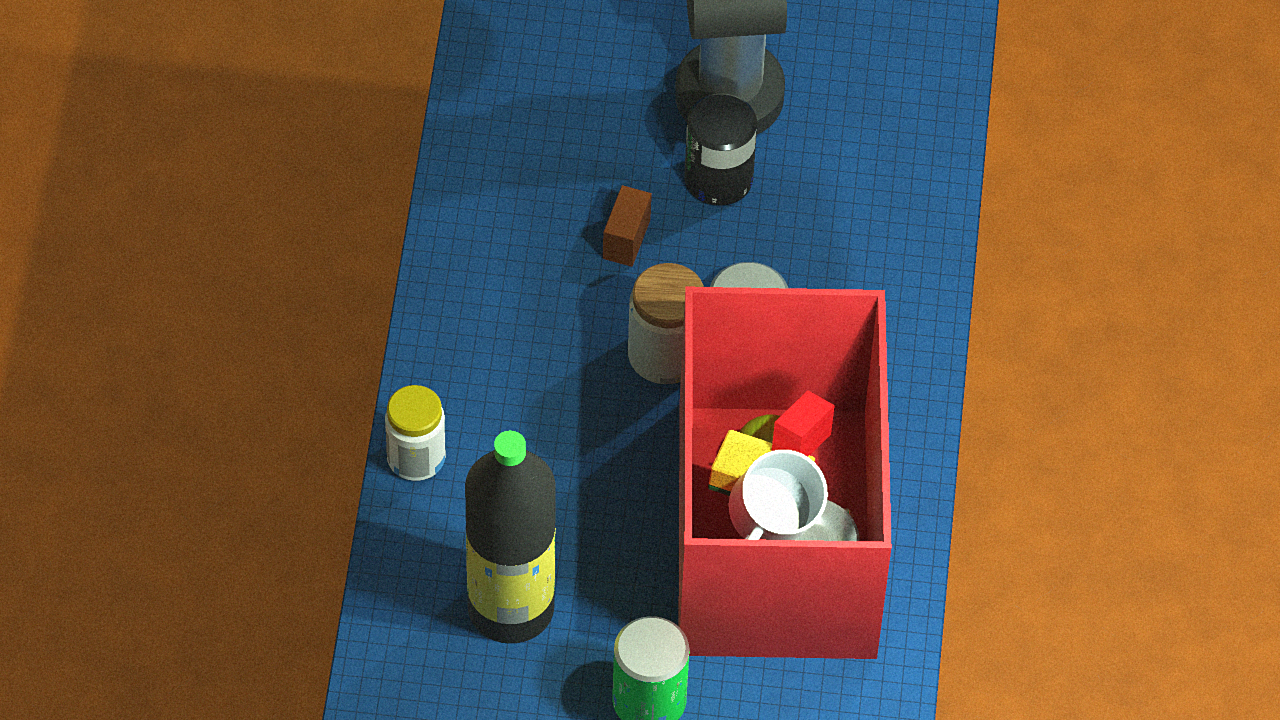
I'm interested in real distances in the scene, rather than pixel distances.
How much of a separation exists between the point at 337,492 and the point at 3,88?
754mm

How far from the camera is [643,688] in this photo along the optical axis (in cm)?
456.2

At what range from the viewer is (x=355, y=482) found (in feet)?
18.691

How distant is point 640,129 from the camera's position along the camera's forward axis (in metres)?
5.039

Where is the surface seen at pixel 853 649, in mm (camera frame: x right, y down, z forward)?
(214, 291, 4674)

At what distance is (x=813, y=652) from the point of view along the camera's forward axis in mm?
4680

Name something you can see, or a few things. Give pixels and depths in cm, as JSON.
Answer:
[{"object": "bottle", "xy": [510, 542], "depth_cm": 452.3}, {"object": "can", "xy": [650, 670], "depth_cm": 455.2}]

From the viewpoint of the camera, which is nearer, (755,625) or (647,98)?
(755,625)

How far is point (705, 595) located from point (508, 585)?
7.66 inches

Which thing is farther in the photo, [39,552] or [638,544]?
[39,552]

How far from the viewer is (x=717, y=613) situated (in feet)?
15.141

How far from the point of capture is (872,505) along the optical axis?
4.694 m

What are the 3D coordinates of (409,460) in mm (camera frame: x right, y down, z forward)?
(-235, 103, 4754)

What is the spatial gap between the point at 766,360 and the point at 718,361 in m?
0.049

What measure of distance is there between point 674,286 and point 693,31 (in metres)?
0.290

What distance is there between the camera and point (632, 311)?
4790 mm

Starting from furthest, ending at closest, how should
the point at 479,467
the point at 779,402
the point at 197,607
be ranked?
the point at 197,607, the point at 779,402, the point at 479,467

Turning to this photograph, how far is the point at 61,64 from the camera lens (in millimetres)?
6031
